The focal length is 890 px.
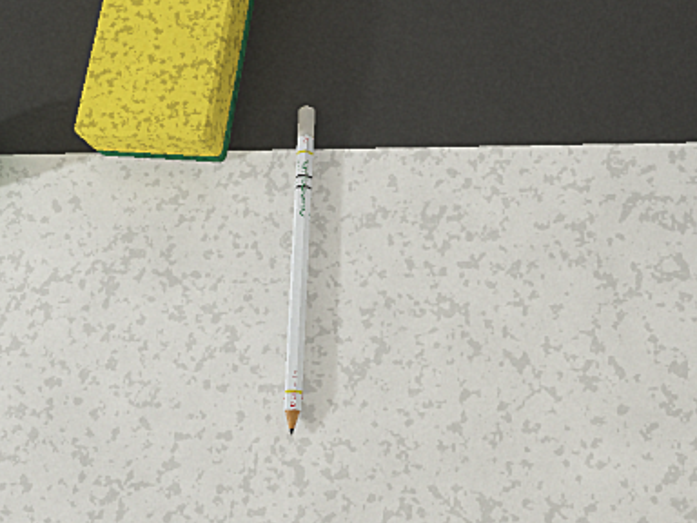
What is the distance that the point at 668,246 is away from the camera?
0.363 m

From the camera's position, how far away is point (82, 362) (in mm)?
395

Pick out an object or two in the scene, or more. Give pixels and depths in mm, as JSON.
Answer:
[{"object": "sponge", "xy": [169, 51], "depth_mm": 399}, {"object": "pencil", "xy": [298, 267], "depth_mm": 382}]

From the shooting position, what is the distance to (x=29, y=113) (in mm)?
438

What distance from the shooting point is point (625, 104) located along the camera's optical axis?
0.385m

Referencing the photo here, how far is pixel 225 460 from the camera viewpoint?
37.2 centimetres

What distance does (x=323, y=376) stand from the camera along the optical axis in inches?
14.73

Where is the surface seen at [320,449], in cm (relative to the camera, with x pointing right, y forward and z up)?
(-1.2, 36.6, -7.7)

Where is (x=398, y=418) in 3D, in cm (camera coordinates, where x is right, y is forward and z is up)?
(2.0, 36.4, -6.4)

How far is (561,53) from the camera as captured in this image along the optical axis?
1.302ft

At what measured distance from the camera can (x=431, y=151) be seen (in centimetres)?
39.4
